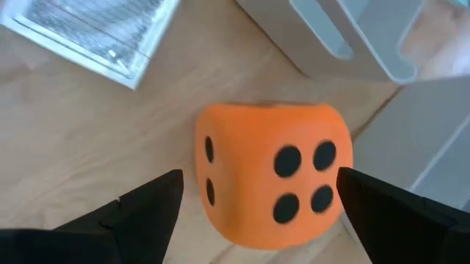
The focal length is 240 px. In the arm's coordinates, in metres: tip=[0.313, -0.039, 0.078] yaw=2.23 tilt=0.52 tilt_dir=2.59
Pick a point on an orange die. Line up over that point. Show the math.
Orange die: pixel (272, 171)
Going straight down, the gripper lands at: (256, 174)
Error right in the picture: about 0.008 m
Error up in the picture: about 0.000 m
Picture right, in the arm's axes = (cos(yaw), sin(yaw)) = (cos(2.23), sin(2.23)) = (-0.612, 0.790)
Picture up, in the arm's axes = (-sin(yaw), cos(yaw)) = (-0.790, -0.612)
Move = error right * picture right + error up * picture up = 0.008 * (-0.612, 0.790) + 0.000 * (-0.790, -0.612) = (-0.005, 0.006) m
New position = tip + move = (0.313, -0.039) + (-0.005, 0.006) = (0.308, -0.033) m
Distance to move = sqrt((-0.005)^2 + 0.006^2) = 0.008 m
Already lined up (within 0.02 m)? 0.008 < 0.02, so yes
